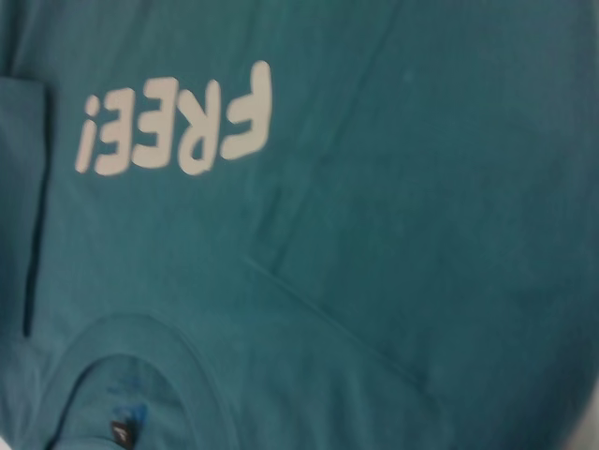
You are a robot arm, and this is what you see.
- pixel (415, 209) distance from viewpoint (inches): 9.1
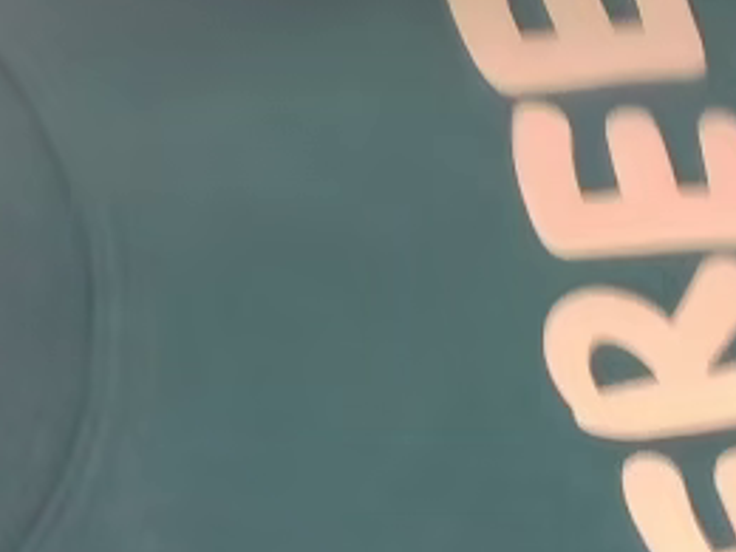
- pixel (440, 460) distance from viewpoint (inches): 12.2
